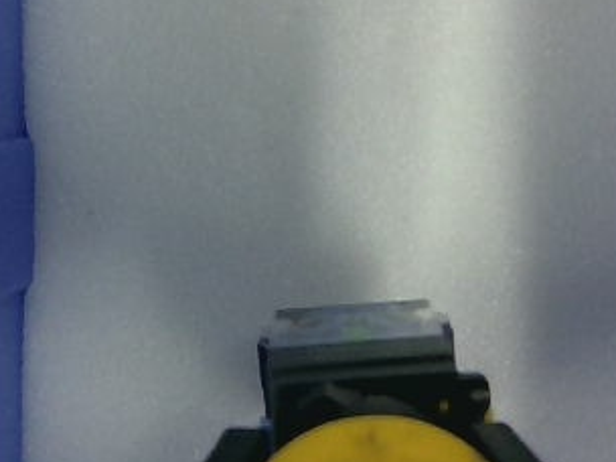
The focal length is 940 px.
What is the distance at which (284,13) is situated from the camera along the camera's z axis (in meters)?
0.209

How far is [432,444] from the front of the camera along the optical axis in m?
0.138

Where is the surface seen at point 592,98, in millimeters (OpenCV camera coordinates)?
(64, -30, 211)

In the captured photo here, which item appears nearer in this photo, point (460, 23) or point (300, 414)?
point (300, 414)

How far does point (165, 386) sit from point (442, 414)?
0.079m

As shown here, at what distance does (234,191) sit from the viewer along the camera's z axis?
214mm

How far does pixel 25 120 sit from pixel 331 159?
0.070 m

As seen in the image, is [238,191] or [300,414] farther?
[238,191]

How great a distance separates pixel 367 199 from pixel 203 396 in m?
0.059

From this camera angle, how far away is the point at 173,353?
21.9cm

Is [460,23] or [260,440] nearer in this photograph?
[260,440]

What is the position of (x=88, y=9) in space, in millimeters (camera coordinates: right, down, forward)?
(-50, -50, 209)

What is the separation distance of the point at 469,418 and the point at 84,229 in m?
0.099

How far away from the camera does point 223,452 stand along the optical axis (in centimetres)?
14.9

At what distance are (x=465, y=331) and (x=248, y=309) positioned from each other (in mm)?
49

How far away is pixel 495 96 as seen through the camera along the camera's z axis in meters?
0.211

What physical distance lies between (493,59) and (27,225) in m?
0.111

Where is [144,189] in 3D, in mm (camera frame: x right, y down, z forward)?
(-37, -9, 214)

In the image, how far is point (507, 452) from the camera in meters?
0.147

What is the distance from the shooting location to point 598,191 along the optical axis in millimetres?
214

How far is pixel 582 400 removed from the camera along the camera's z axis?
220 millimetres
